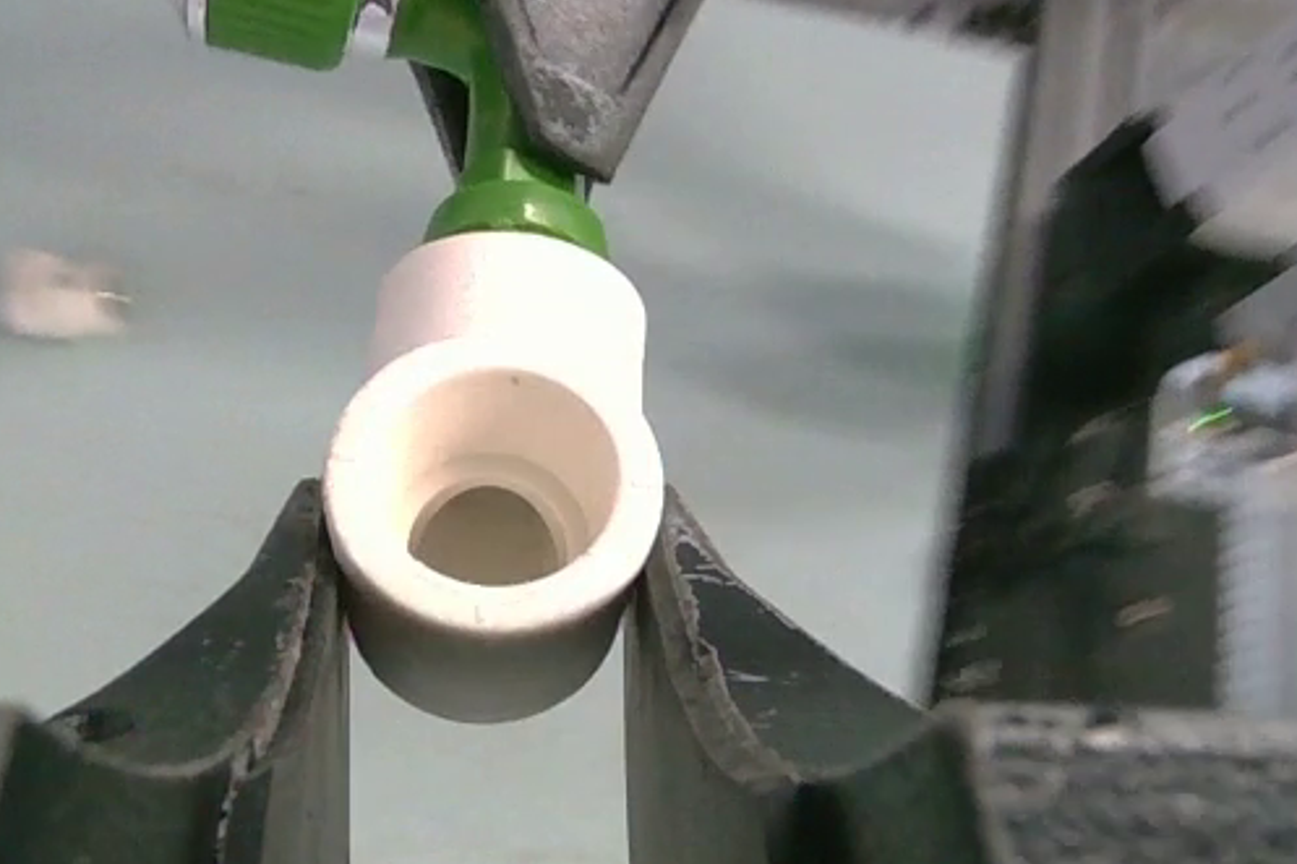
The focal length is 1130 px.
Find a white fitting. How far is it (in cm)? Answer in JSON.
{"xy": [494, 450], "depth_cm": 13.3}
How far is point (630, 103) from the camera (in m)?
0.17
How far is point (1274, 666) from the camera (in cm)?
49.9
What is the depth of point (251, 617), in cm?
9.6
